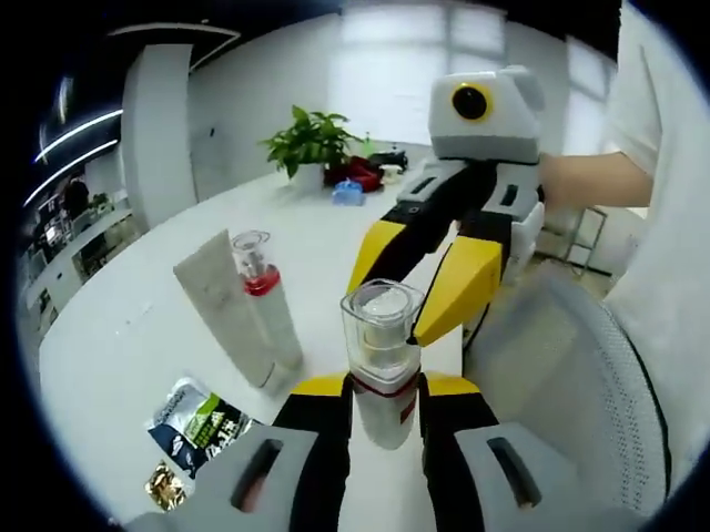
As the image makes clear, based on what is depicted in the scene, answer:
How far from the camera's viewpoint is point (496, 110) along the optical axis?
104 mm

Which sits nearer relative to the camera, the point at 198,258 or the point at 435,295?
the point at 435,295

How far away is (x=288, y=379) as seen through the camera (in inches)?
9.80

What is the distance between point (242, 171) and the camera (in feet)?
7.624

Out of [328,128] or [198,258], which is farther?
[328,128]

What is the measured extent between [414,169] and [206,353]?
1507 mm

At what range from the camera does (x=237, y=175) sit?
2.361 m

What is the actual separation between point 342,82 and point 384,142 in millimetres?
778

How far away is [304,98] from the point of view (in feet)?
5.885

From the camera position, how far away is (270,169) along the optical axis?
228.2cm

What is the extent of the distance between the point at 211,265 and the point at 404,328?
0.467ft

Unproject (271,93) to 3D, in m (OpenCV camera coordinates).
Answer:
(-1.147, -1.926, 1.774)

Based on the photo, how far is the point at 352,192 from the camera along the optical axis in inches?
29.51

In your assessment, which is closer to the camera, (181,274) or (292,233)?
(181,274)

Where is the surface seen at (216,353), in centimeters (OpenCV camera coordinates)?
(-23.0, 11.4, 26.3)

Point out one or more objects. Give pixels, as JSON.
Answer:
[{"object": "tabletop", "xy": [144, 321]}]

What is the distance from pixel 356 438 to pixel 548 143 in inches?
97.74

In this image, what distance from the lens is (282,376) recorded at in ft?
0.810
